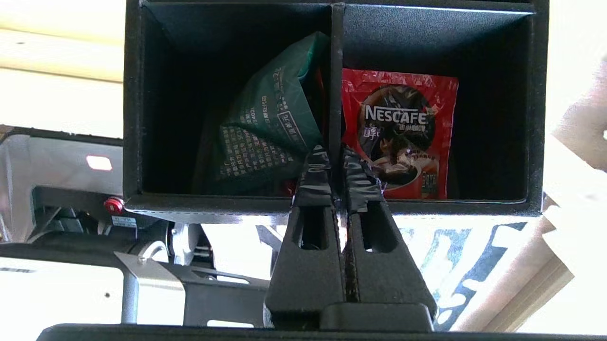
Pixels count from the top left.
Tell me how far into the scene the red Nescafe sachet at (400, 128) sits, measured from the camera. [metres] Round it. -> 0.19
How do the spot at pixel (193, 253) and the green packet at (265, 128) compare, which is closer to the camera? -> green packet at (265, 128)
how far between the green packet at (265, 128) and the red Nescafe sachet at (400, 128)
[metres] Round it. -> 0.08
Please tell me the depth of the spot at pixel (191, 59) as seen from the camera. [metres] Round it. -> 0.20
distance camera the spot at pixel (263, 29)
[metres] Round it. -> 0.18
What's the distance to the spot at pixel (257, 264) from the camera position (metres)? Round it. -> 0.56
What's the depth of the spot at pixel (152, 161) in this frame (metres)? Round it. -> 0.17
